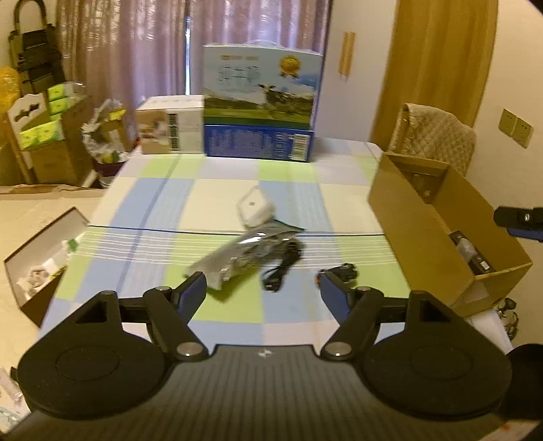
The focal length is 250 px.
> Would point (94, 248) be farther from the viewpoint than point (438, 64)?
No.
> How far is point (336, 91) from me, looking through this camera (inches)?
46.0 inches or so.
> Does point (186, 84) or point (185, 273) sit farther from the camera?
Point (186, 84) is further.
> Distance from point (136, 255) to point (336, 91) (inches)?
approx 47.7 inches
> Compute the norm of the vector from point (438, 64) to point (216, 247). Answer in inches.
approx 37.8 inches
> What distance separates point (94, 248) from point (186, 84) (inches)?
They're about 54.2 inches apart.
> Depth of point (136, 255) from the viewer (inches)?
15.6 inches, roughly.
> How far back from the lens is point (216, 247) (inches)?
Maybe 16.9 inches.
